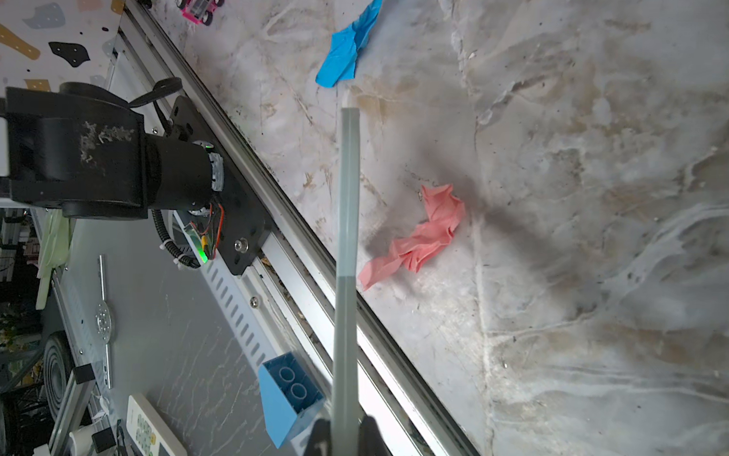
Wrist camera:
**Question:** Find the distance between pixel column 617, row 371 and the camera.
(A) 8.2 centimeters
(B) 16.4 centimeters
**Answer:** B

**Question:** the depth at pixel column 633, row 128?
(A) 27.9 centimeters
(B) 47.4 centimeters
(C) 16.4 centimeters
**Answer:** C

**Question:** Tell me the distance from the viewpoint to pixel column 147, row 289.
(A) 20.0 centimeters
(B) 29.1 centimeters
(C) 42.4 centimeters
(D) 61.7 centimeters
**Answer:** C

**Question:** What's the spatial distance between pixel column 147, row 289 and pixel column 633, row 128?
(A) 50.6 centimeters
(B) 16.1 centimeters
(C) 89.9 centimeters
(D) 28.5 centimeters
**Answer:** A

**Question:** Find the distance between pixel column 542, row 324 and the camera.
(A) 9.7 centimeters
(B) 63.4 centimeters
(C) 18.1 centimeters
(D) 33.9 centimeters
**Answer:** C

